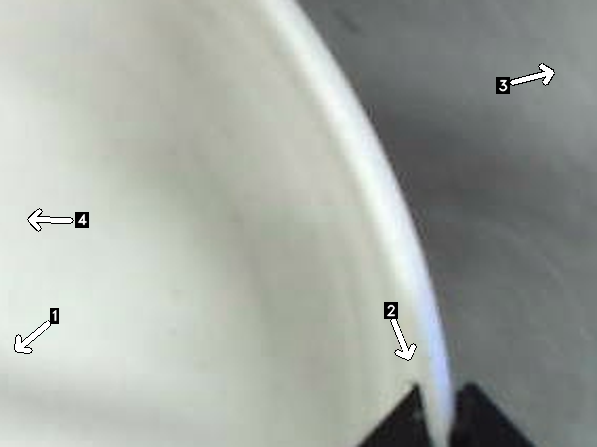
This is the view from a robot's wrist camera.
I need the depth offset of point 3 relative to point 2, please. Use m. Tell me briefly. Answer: Compared with point 2, point 3 is farther from the lens by 0.231 m.
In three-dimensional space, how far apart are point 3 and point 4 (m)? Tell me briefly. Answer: Going straight from point 3 to point 4 covers 0.240 m.
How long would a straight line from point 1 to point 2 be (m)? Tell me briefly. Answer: The real-world distance between point 1 and point 2 is approximately 0.080 m.
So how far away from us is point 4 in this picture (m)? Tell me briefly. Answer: Point 4 is at a depth of 0.168 m.
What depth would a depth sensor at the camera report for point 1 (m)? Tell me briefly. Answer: Relative to the camera, point 1 sits at a depth of 0.174 m.
